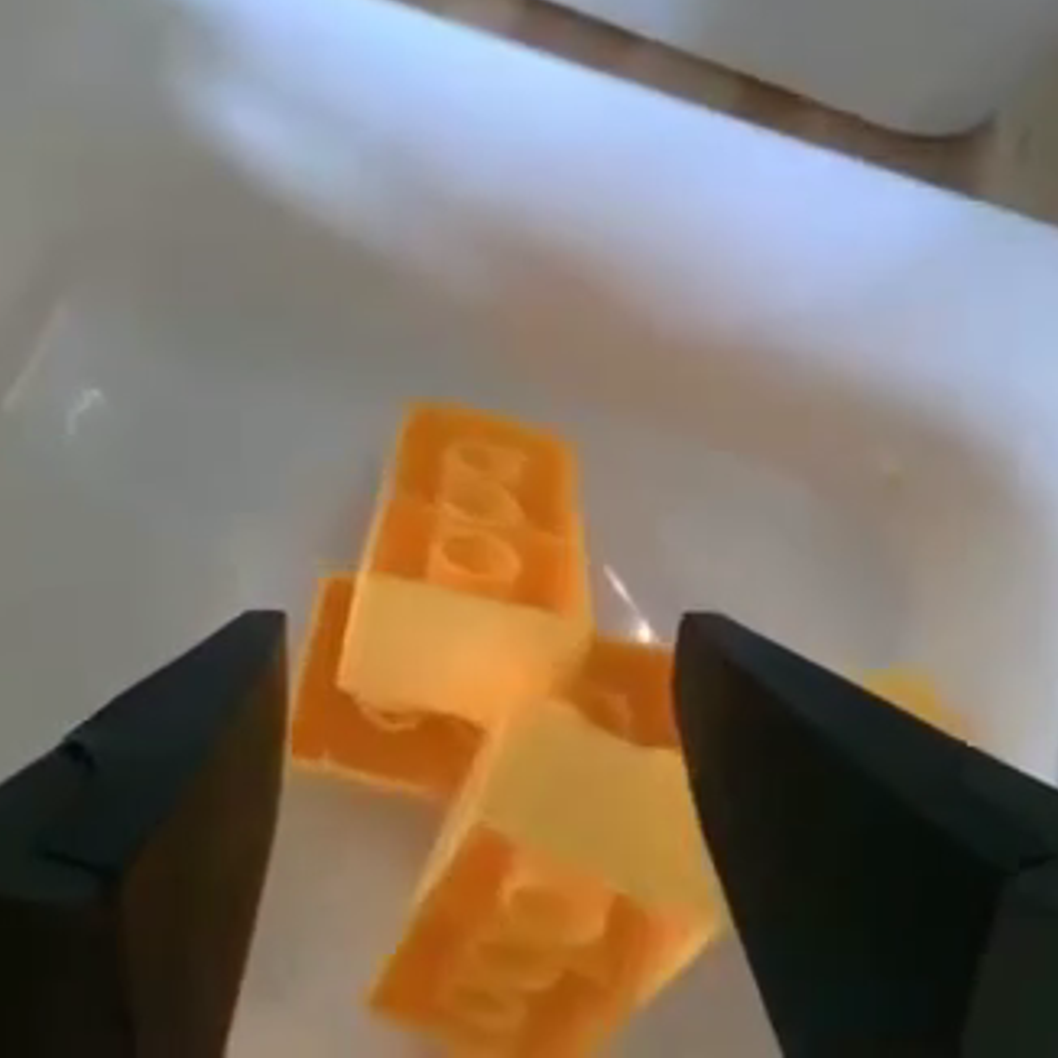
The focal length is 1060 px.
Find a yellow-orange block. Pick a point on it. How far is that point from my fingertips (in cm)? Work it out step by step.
Where the fingertips would meet: pixel (500, 668), depth ~ 11.0 cm
Yellow-orange block: pixel (472, 592), depth ~ 14.7 cm
Ahead = object depth - fingertip depth = 14.7 - 11.0 = 3.7 cm
Right of the fingertips ~ 0.0 cm
Down from the fingertips ~ -0.4 cm
Total distance = sqrt(ahead**2 + right**2 + down**2) = sqrt(3.7**2 + 0.0**2 + (-0.4)**2) = 3.7 cm
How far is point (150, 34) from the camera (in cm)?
16.7
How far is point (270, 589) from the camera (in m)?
0.197
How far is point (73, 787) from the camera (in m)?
0.068
